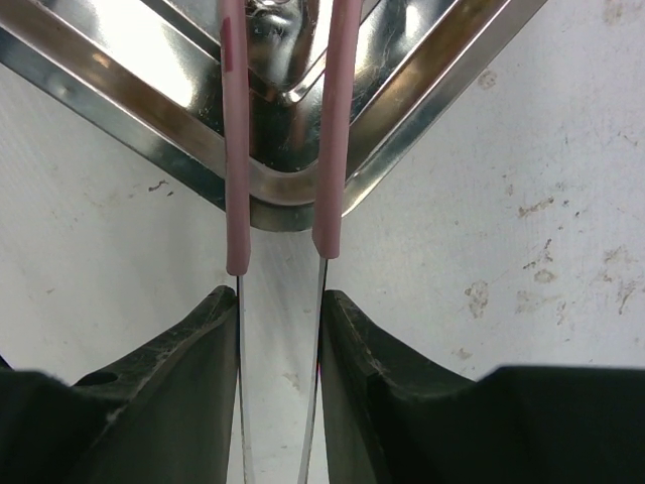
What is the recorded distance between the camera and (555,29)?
16.0 cm

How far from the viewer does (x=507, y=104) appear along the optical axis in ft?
0.562

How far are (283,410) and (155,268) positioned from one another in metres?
0.108

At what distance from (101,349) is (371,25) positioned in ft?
0.600

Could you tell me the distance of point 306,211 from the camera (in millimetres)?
172

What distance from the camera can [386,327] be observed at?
0.712 feet

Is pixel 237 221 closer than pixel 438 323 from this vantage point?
Yes

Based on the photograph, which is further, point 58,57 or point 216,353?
point 58,57

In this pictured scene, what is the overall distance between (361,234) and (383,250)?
0.013 metres

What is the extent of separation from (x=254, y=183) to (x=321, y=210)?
5.7 cm

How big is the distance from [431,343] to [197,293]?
0.391 feet

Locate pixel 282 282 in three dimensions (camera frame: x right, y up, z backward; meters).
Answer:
(-0.018, -0.018, -0.197)

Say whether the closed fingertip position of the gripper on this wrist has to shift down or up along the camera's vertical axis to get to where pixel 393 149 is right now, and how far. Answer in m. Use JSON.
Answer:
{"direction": "up", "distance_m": 0.052}

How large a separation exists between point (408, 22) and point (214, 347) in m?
0.127

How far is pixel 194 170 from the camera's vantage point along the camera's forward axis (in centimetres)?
15.7

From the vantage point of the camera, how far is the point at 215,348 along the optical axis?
0.292 ft

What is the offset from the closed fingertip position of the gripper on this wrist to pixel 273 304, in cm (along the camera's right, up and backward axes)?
(-0.8, -1.1, -5.3)

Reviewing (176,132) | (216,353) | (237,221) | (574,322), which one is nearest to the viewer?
(216,353)

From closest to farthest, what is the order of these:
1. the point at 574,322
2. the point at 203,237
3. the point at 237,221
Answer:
the point at 237,221 < the point at 203,237 < the point at 574,322

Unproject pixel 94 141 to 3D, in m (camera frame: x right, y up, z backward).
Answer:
(-0.085, 0.037, -0.156)

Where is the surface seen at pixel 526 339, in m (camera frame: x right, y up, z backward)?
(0.104, -0.050, -0.232)

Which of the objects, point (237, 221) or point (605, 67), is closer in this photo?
point (237, 221)

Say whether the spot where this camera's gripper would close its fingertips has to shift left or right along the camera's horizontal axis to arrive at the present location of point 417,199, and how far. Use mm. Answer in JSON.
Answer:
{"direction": "right", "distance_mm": 54}

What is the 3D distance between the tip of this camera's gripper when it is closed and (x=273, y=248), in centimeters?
4.2

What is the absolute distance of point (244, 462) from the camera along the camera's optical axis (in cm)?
25.4

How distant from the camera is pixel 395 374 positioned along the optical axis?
0.248 ft

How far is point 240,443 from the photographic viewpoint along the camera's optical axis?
246 mm
